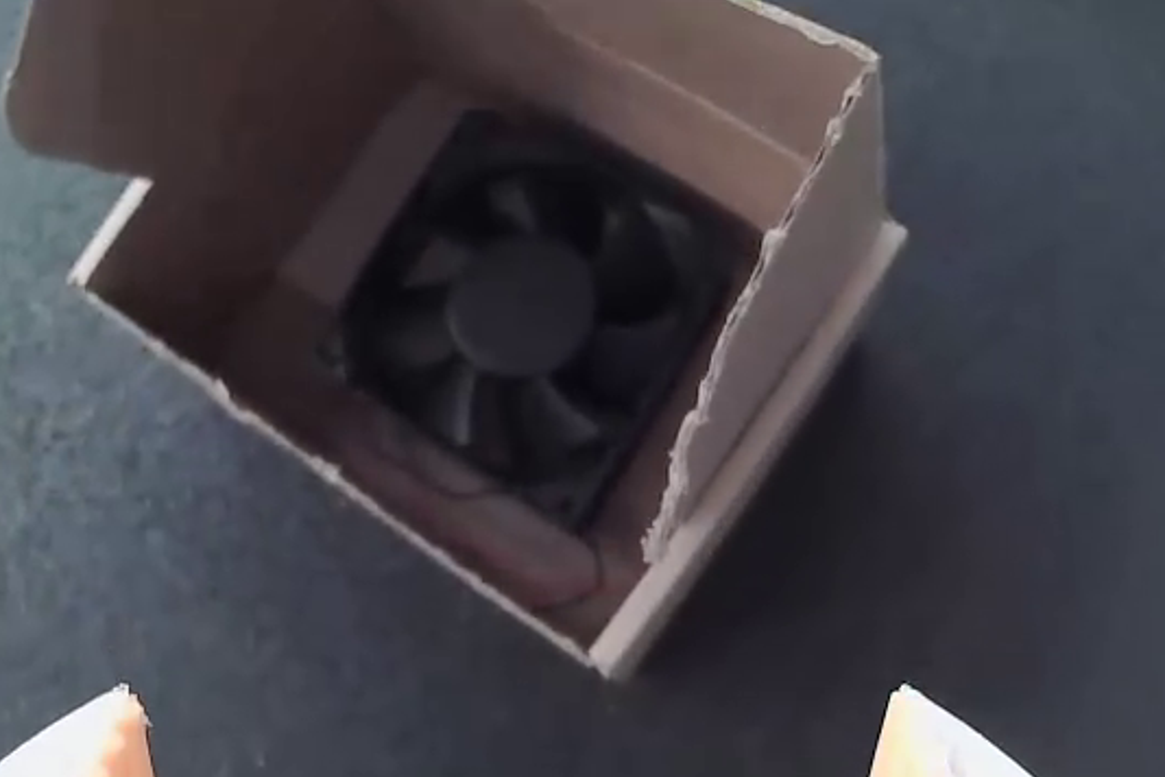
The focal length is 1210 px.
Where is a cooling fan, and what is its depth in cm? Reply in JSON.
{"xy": [529, 311], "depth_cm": 33.5}
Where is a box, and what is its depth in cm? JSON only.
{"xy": [271, 118], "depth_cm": 32.3}
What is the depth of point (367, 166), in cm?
37.9
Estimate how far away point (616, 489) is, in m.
0.355
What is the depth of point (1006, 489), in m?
0.341
